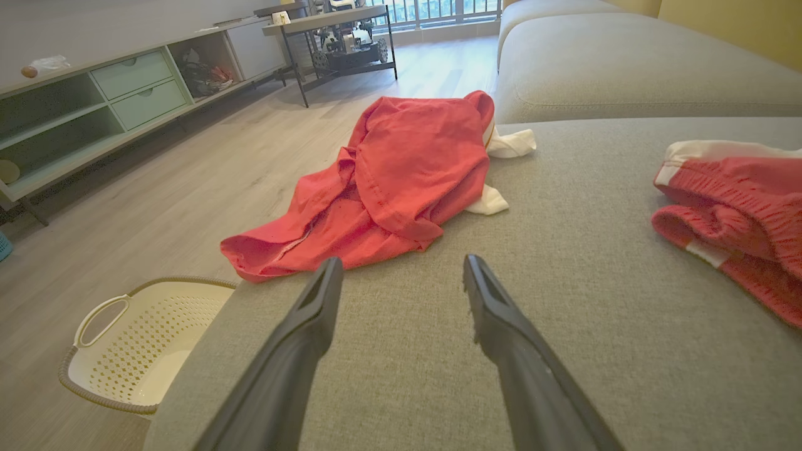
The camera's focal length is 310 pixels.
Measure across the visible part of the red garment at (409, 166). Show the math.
True size ≈ 24.9 cm
Opposite edges: (295, 271), (487, 95)
Size in pixels = √((487 − 295)² + (271 − 95)²) = 260 px
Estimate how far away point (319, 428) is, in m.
0.161
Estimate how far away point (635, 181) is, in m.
0.258
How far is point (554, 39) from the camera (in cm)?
86.4
